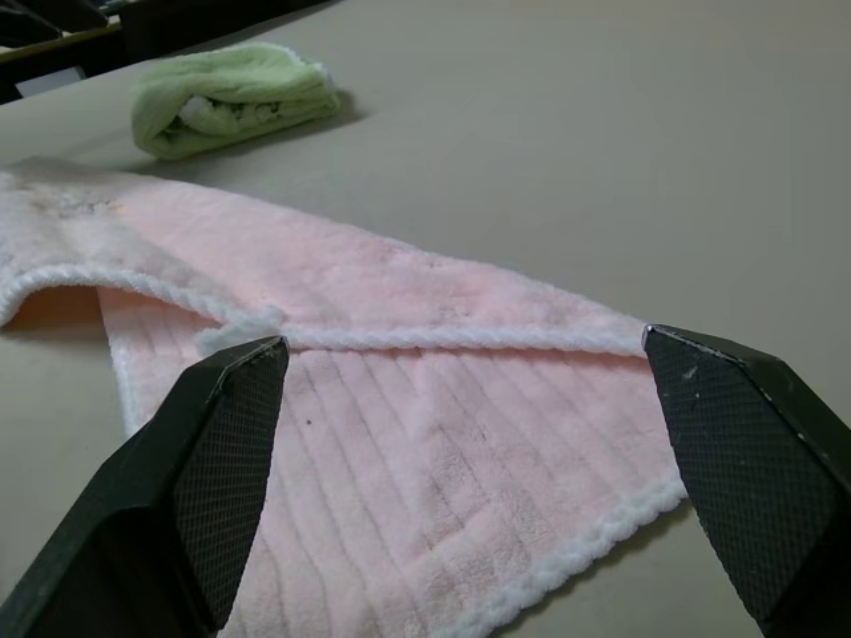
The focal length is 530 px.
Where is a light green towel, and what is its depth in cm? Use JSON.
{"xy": [200, 103], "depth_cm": 42.0}
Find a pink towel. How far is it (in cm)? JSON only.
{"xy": [471, 444], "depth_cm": 19.1}
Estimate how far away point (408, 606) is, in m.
0.150
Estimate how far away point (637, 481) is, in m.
0.170
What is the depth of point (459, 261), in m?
0.281
